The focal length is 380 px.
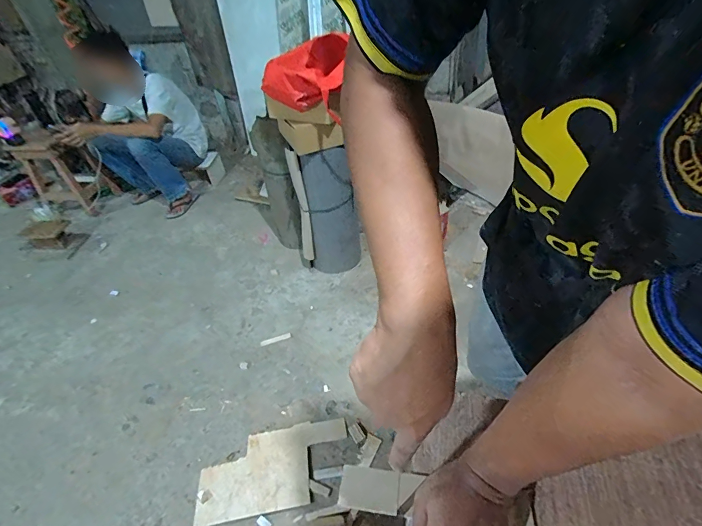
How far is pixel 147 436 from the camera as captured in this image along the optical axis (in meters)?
1.252

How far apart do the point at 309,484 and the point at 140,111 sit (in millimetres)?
2091

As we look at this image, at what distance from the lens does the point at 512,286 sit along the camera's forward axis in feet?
1.592

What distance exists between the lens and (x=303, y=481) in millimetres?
1131

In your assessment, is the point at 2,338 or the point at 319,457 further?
the point at 2,338

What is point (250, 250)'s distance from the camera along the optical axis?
1896 millimetres

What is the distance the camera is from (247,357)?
1.443 metres

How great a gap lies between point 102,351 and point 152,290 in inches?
13.48

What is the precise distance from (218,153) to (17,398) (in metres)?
1.675

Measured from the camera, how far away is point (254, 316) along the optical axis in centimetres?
161.0

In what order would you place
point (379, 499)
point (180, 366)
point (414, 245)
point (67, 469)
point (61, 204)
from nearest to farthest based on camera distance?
1. point (414, 245)
2. point (379, 499)
3. point (67, 469)
4. point (180, 366)
5. point (61, 204)

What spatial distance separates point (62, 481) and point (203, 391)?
0.462 metres

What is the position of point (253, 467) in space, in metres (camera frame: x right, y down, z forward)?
(-0.300, 0.629, 1.166)

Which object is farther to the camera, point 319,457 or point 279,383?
point 279,383

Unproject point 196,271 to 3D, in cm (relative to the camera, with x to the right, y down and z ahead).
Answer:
(-75.4, 3.9, 182.9)

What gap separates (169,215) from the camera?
7.179 ft

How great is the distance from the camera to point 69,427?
1.297m

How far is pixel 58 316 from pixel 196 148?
115.8 centimetres

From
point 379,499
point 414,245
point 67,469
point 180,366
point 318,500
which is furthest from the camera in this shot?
point 180,366

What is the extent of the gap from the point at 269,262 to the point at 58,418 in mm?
979

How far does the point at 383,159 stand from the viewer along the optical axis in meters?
0.305

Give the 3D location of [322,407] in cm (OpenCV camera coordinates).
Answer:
(-9.8, 49.6, 130.1)

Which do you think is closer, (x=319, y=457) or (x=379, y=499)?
(x=379, y=499)
